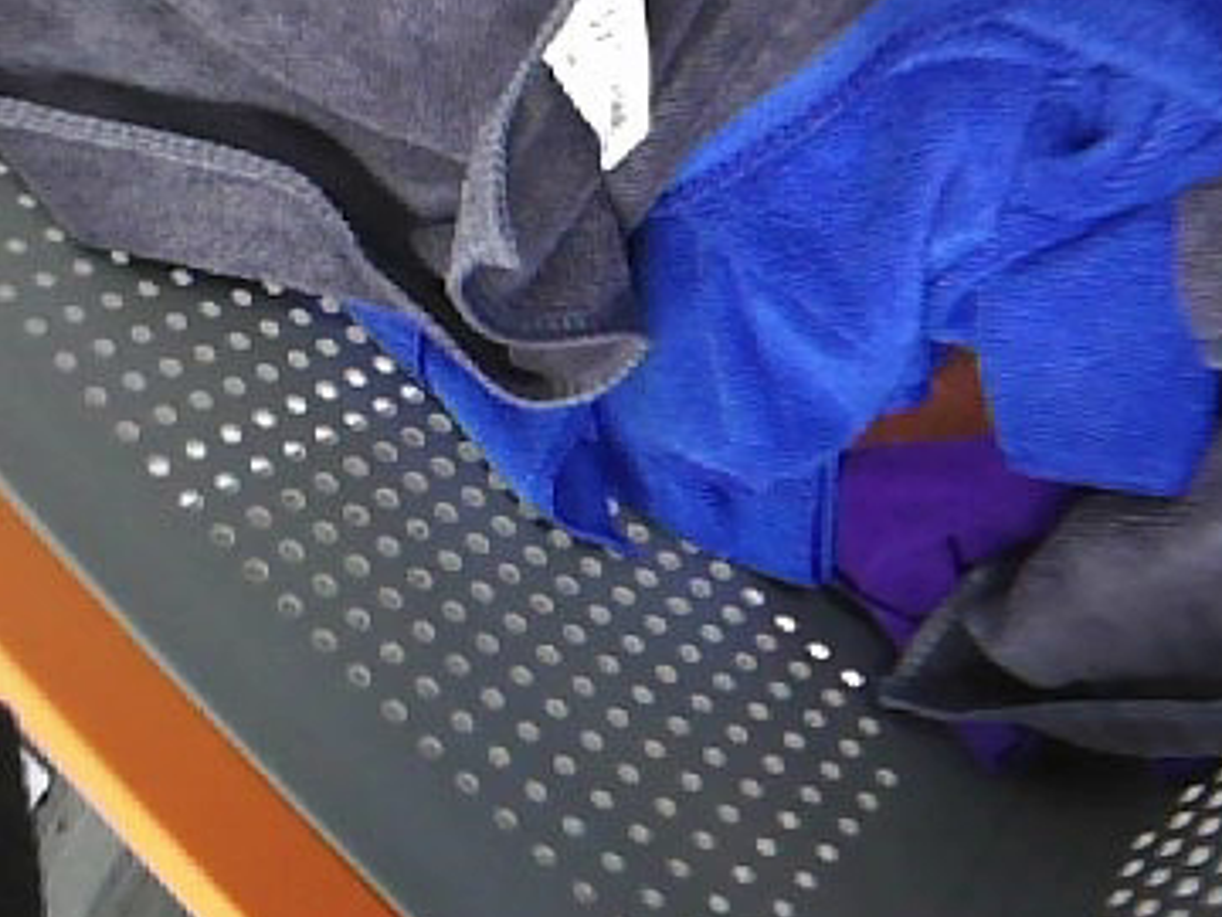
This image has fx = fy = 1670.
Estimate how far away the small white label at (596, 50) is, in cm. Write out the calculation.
Real size ≈ 1.7 cm
Edge pixels: (544, 50), (650, 50)
Size in the image = 650 - 544 = 106 px
Distance = focal length · real size / size in the image = 1670 · 1.7 / 106 = 26.8 cm
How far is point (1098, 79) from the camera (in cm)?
30.4
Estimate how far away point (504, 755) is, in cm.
34.4
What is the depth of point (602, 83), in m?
0.28
